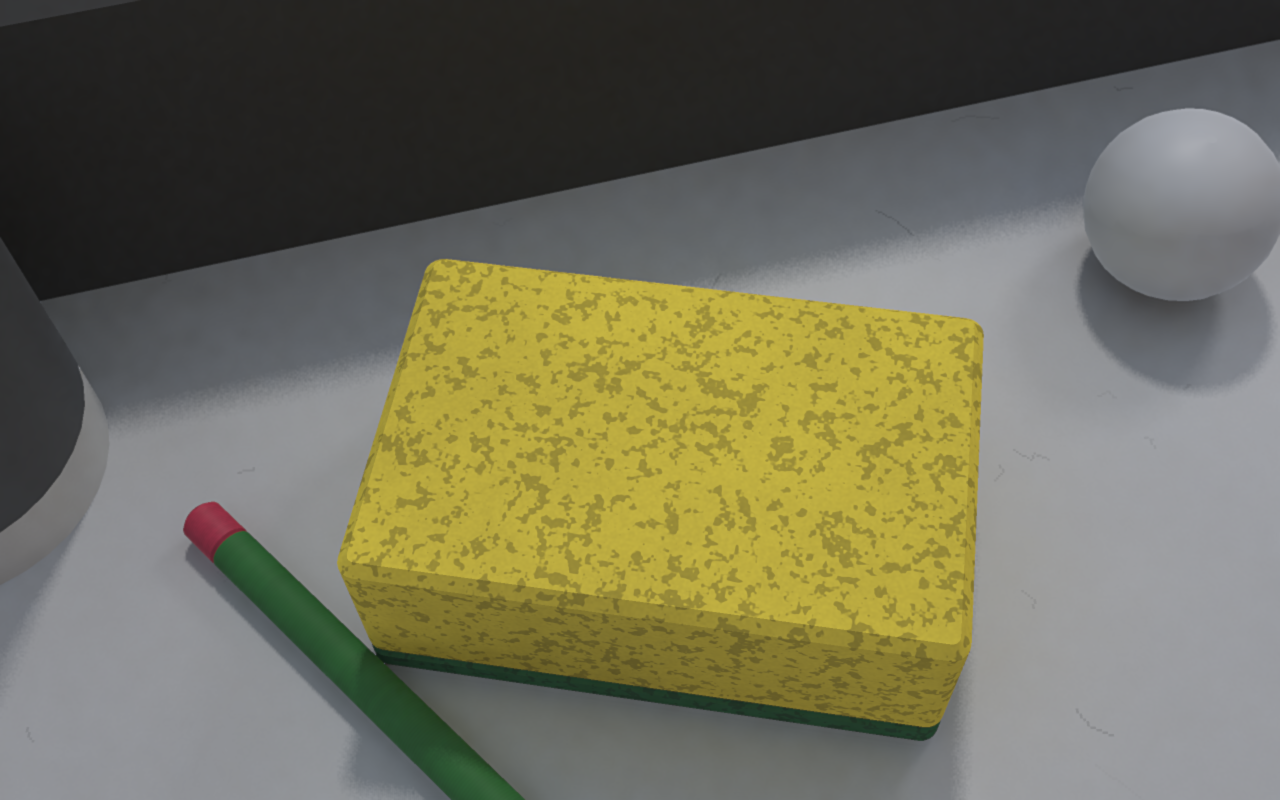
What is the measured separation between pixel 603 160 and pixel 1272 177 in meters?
0.141

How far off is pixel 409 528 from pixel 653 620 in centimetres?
4.4

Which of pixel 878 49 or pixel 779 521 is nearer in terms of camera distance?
pixel 779 521

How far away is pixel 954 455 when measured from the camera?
249 mm

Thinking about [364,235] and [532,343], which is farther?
[364,235]

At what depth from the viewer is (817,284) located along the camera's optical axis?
12.58 inches

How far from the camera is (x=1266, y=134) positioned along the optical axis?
0.340m

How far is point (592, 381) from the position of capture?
259 millimetres

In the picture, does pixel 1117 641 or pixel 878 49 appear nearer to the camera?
pixel 1117 641

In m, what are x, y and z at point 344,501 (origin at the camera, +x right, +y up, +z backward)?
(-0.060, -0.020, -0.292)

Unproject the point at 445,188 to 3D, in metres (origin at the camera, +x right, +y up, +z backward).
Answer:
(-0.044, 0.048, -0.325)

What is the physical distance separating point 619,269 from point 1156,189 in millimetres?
114

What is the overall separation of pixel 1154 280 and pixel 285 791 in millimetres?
197

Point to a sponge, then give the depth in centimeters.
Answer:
(676, 497), 24.6 centimeters

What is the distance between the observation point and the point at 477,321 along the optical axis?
0.267 meters

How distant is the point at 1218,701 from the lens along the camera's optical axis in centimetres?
26.5

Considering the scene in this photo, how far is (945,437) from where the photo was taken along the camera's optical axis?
9.89 inches

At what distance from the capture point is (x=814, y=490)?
24.6cm
